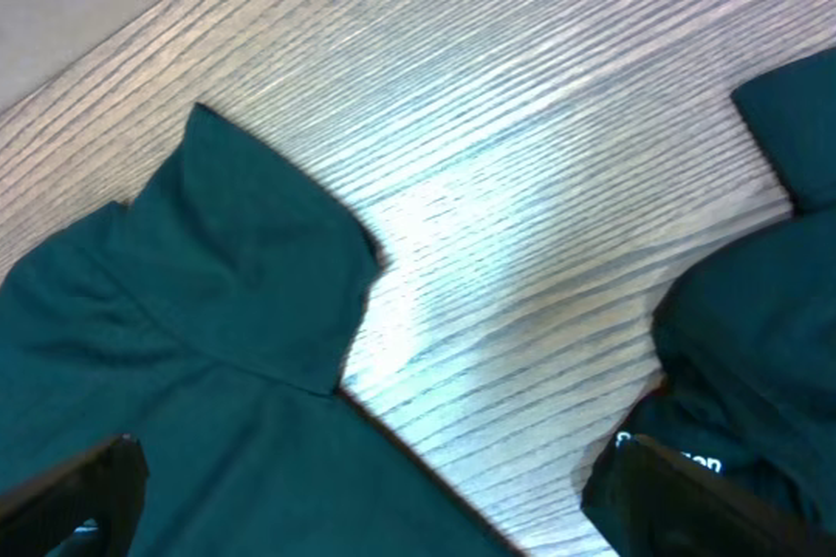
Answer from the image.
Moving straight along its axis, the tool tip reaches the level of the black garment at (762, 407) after 4.5 inches.
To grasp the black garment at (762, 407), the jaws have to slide right.
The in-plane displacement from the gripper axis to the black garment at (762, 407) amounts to 7.0 inches right and 3.2 inches down.
